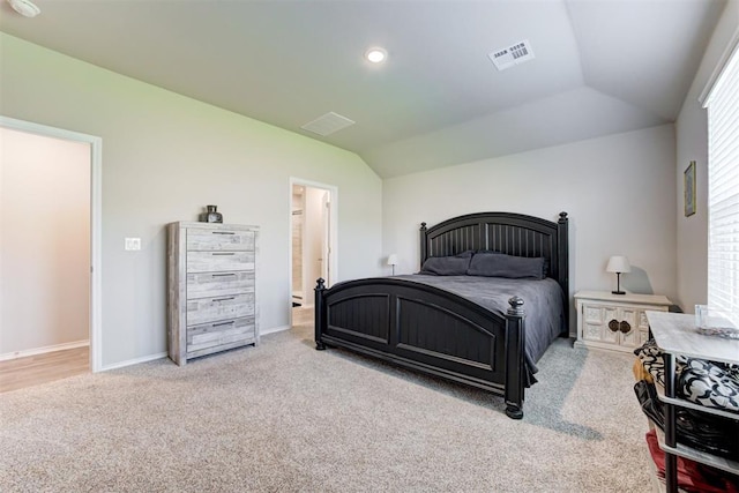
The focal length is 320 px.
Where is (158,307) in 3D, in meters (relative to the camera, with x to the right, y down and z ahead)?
(-2.14, 0.62, 3.29)

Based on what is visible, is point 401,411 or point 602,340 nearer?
point 401,411

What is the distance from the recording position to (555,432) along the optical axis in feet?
6.29

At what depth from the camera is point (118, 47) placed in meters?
2.64

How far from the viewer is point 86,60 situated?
2.83m

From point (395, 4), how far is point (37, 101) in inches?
117

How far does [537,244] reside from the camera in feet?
13.8

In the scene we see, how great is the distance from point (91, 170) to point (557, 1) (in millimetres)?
3906

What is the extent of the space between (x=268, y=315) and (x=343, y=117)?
2.68 meters

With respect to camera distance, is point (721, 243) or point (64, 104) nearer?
point (721, 243)

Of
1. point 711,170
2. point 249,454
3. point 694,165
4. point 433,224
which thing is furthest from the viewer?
point 433,224

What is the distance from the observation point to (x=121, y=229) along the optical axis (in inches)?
120

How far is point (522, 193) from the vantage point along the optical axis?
14.4 ft

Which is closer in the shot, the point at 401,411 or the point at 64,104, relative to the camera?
the point at 401,411

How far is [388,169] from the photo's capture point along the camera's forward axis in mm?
5598

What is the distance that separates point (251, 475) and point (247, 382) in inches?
45.4

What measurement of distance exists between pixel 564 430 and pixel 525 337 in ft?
1.84

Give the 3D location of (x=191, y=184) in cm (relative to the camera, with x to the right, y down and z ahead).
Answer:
(-195, -68, 354)

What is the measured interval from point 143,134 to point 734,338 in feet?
14.4

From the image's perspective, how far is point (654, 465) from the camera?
1.33 m

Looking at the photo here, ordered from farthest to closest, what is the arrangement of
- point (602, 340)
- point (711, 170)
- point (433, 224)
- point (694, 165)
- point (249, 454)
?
1. point (433, 224)
2. point (602, 340)
3. point (694, 165)
4. point (711, 170)
5. point (249, 454)

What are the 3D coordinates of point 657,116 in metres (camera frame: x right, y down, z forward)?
(2.94, -1.33, 3.30)

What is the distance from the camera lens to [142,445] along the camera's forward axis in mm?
1816
